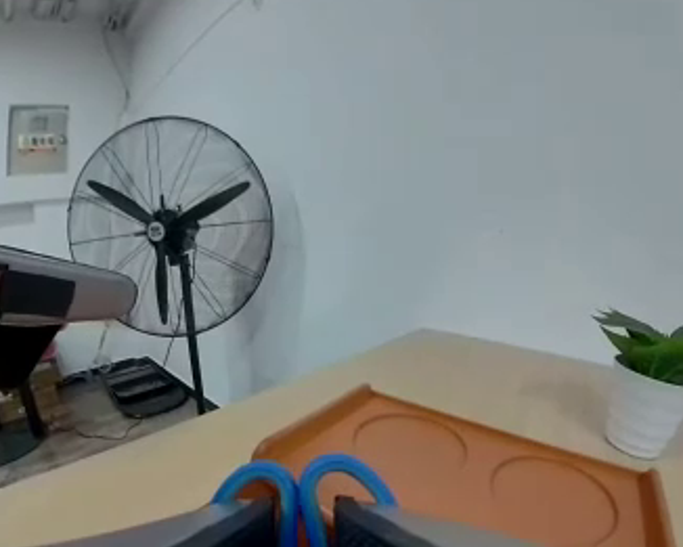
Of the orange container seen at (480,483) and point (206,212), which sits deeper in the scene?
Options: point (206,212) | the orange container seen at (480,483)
point (206,212)
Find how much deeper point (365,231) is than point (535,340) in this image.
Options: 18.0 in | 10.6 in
10.6 in
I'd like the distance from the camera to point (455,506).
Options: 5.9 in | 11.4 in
5.9 in
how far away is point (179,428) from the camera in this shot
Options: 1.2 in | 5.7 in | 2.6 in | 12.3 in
12.3 in
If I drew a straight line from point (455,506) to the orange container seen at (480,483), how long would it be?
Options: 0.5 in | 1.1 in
1.1 in
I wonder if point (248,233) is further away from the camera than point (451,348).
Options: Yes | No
Yes
